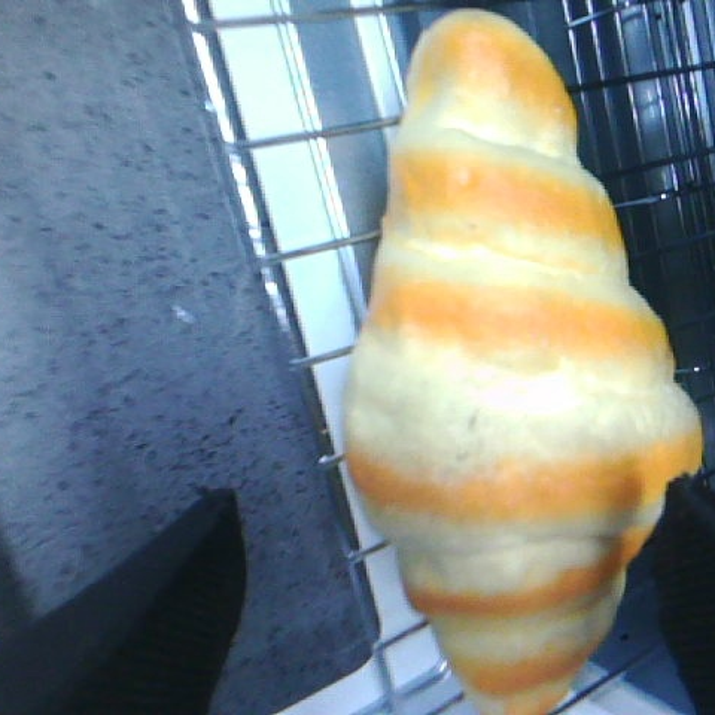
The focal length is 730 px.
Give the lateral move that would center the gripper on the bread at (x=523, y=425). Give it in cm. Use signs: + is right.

+1.1

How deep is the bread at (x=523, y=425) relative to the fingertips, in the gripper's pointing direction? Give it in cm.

2.0

